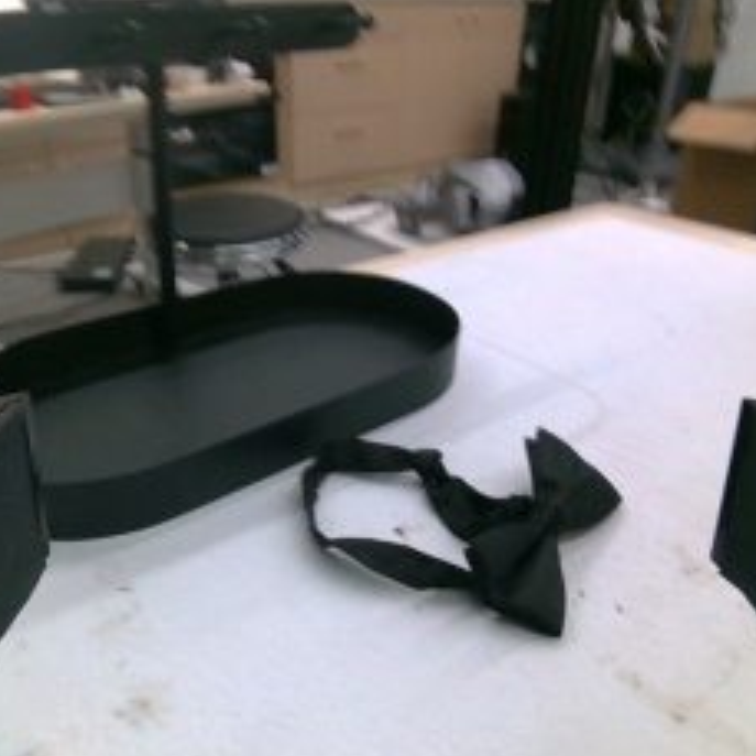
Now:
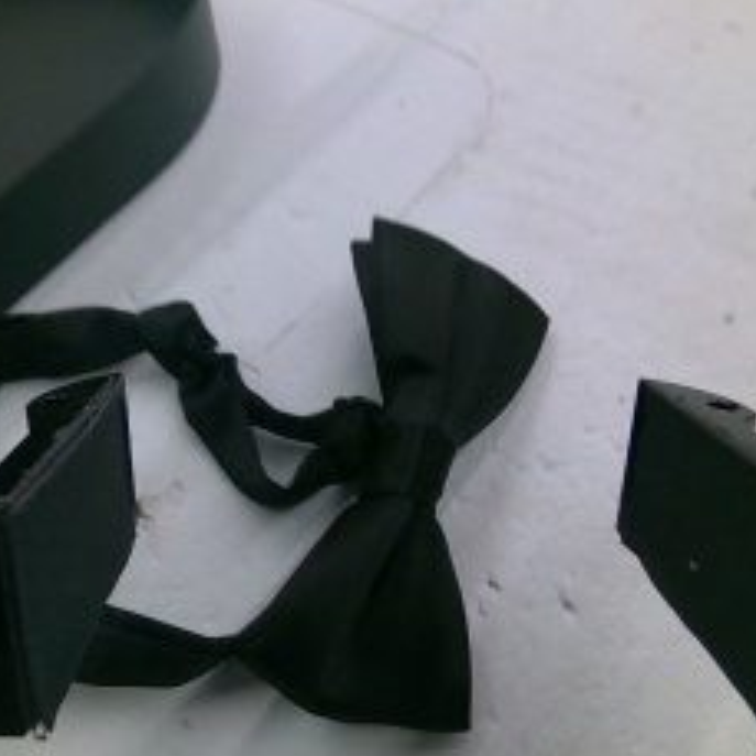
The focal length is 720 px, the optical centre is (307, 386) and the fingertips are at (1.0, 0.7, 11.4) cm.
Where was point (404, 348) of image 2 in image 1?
[548, 475]
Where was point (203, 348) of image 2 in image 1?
[442, 471]
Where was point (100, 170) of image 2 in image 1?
[396, 396]
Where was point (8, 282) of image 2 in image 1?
[340, 432]
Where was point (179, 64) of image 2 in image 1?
[441, 363]
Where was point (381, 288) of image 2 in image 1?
[539, 455]
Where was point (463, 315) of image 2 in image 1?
[578, 476]
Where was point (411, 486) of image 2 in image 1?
[545, 522]
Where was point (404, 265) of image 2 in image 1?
[551, 449]
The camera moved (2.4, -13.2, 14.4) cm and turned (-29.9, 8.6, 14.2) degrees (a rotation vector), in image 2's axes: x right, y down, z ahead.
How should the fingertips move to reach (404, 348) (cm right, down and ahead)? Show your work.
In image 1: (548, 475)
Lens distortion: small
Without the rotation = (548, 475) rotated by (29.9, -8.6, -14.2) degrees = (414, 35)
Parallax in y = 35 - 348 = -313 px
Pixels from centre = 35 - 386 = -351 px
Depth = (focal length * move down - pixels from centre * move ahead) / parallax = (720 * (-13.2) - (-351) * 14.4) / (-313) = (-9504 - (-5054.4)) / (-313) = -4449.6 / (-313) = 14.2 cm
Right of the camera = (x - centre x) * depth / focal length = (404 - 307) * 14.2 / 720 = 1.9 cm
Down from the camera = (y - centre y) * depth / focal length = (348 - 386) * 14.2 / 720 = -0.7 cm
Offset = (right, down, depth) - fingertips = (1.9, -0.7, 14.2) - (1.0, 0.7, 11.4) = (0.9, -1.4, 2.8) cm
Would the fingertips close on that exact spot? no
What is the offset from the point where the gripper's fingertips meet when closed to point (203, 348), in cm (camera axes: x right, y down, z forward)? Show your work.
In image 1: (442, 471)
Lens distortion: small
Without the rotation = (442, 471) rotated by (29.9, -8.6, -14.2) degrees = (306, 57)
Parallax in y = 57 - 348 = -291 px
Pixels from centre = 57 - 386 = -329 px
Depth = (focal length * move down - pixels from centre * move ahead) / parallax = (720 * (-13.2) - (-329) * 14.4) / (-291) = (-9504 - (-4737.6)) / (-291) = -4766.4 / (-291) = 16.4 cm
Right of the camera = (x - centre x) * depth / focal length = (203 - 307) * 16.4 / 720 = -2.4 cm
Down from the camera = (y - centre y) * depth / focal length = (348 - 386) * 16.4 / 720 = -0.9 cm
Offset = (right, down, depth) - fingertips = (-2.4, -0.9, 16.4) - (1.0, 0.7, 11.4) = (-3.4, -1.6, 5.0) cm
Would the fingertips close on that exact spot? no
